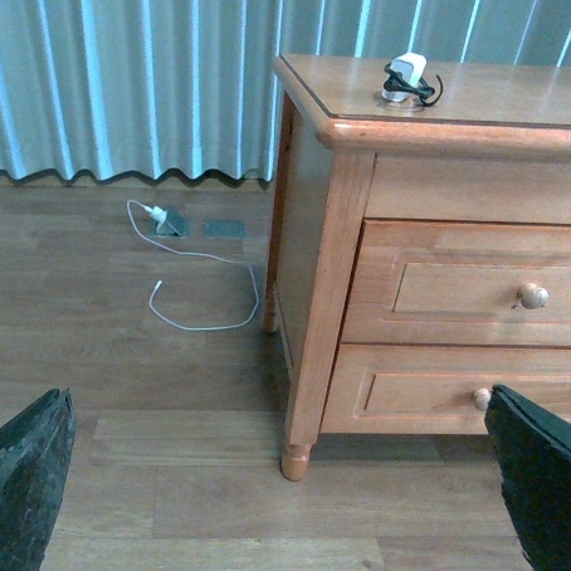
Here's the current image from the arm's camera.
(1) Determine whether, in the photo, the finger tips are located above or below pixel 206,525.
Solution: above
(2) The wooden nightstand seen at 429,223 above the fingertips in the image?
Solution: yes
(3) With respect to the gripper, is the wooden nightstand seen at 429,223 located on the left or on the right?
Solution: right
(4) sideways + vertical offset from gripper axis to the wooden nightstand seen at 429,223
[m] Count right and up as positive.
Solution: (0.188, -0.098)
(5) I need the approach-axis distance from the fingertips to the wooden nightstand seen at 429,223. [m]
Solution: 0.377
